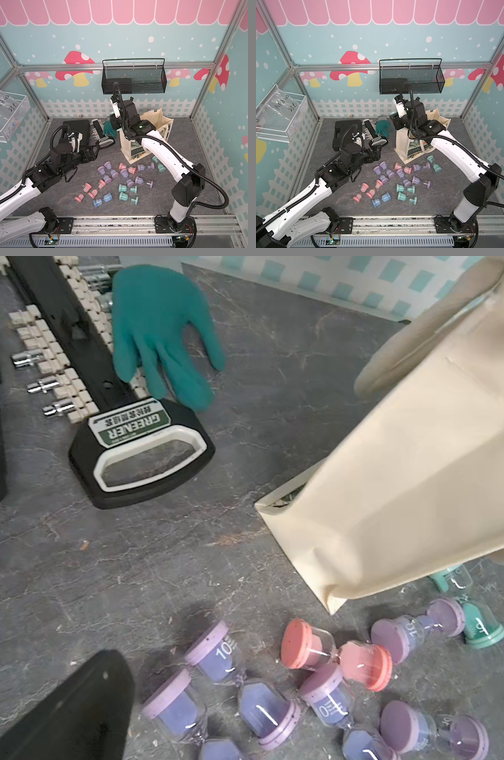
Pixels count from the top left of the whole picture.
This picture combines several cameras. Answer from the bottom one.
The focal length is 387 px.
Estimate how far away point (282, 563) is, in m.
0.408
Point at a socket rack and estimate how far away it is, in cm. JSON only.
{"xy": [66, 319], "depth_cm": 34.6}
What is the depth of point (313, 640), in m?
0.339
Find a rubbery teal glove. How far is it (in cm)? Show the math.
Pixel: (160, 325)
Edges: (112, 317), (212, 317)
Span in the image = 212 − 112 = 100 px
Actual span ≈ 10.0 cm
Distance from the camera = focal length × actual span ÷ span in the image = 387 × 10.0 ÷ 100 = 38.7 cm
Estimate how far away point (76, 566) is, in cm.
32.1
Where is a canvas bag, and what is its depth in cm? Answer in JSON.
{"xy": [460, 463], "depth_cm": 23.7}
